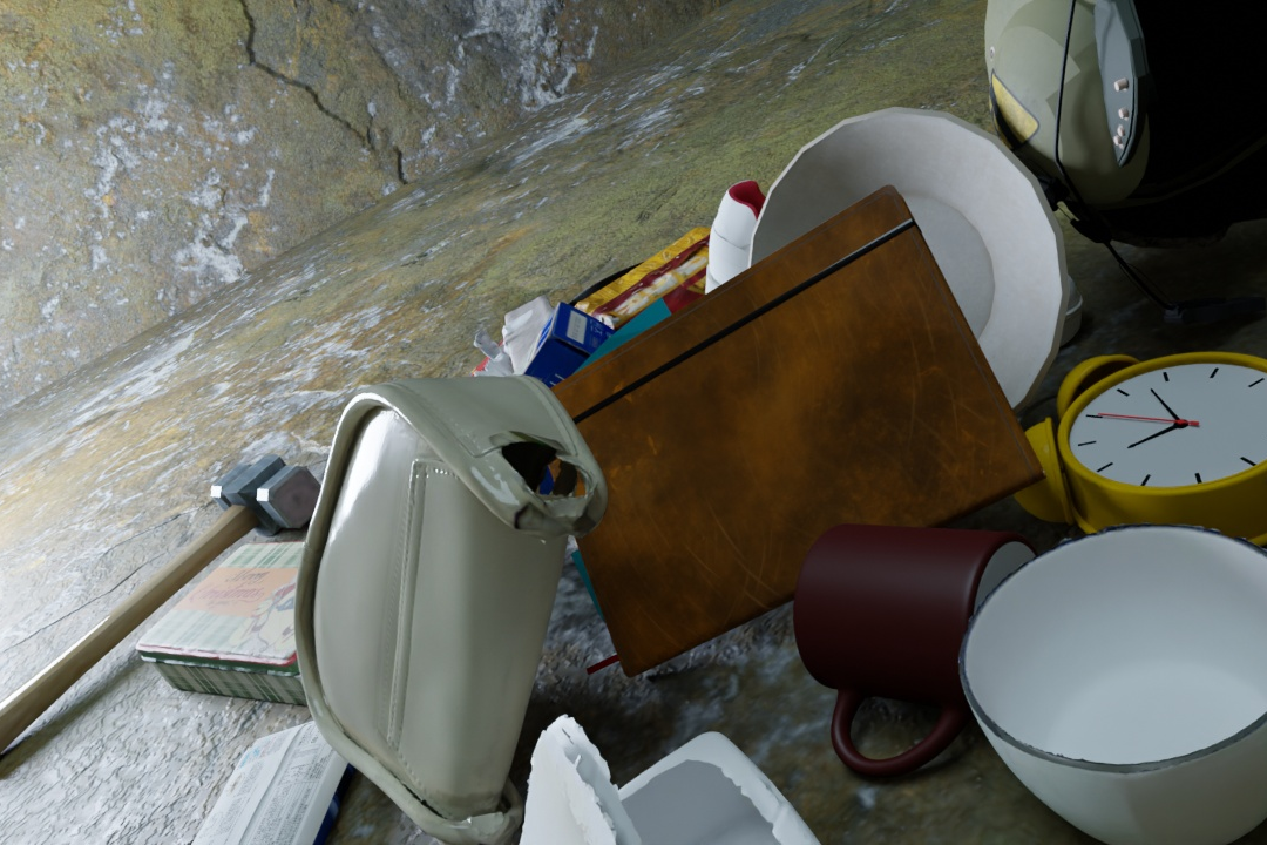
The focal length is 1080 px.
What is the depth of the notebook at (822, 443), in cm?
54.8
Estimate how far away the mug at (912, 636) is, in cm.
44.8
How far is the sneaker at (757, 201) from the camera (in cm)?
66.4
